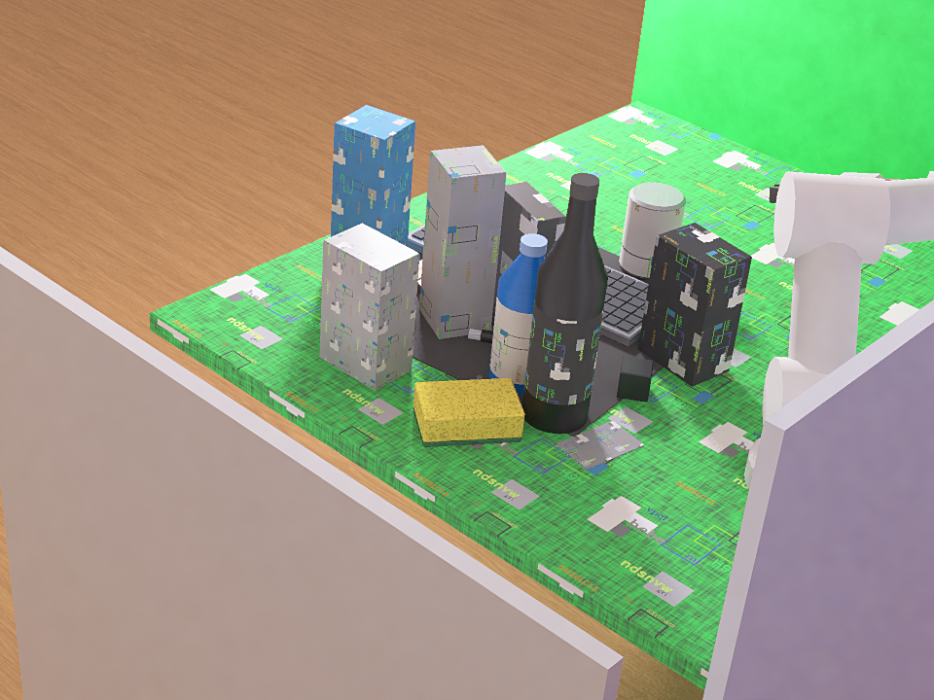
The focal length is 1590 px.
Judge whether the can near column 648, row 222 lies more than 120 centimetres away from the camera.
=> yes
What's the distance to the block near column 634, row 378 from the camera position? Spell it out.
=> one hundred eighty-four centimetres
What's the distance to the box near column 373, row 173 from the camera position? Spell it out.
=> one hundred ninety-five centimetres
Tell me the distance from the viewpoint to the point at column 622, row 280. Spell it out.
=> two hundred five centimetres
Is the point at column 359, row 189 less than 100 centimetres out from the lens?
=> no
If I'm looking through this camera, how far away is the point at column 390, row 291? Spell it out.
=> one hundred seventy-eight centimetres
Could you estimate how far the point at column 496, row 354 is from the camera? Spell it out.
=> one hundred eighty-four centimetres
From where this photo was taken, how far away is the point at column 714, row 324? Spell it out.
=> one hundred eighty-five centimetres
